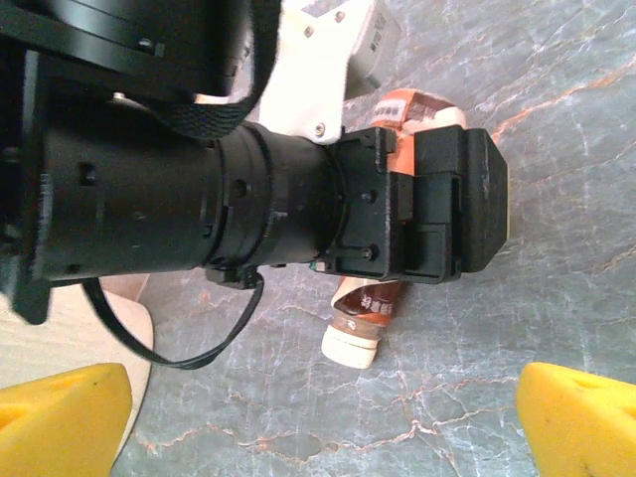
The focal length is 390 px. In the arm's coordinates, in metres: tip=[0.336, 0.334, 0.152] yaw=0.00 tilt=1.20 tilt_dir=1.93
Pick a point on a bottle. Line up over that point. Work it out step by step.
Bottle: pixel (363, 302)
Spot straight below the gripper: (520, 436)
Offset right in the picture ≈ -0.055 m
Offset up in the picture ≈ 0.071 m
Picture right, in the arm's axes = (cos(yaw), sin(yaw)) = (cos(0.00), sin(0.00)) = (1.000, 0.000)
Picture up, in the arm's axes = (-sin(yaw), cos(yaw)) = (0.000, 1.000)
Move = offset right * picture right + offset up * picture up = -0.055 * (1.000, 0.000) + 0.071 * (0.000, 1.000) = (-0.055, 0.071) m
Goal = tip + move = (0.336, 0.334) + (-0.055, 0.071) = (0.281, 0.405) m
Length of the move = sqrt((-0.055)^2 + 0.071^2) = 0.090 m
Already lined up (within 0.02 m)? 0.090 >= 0.02, so no
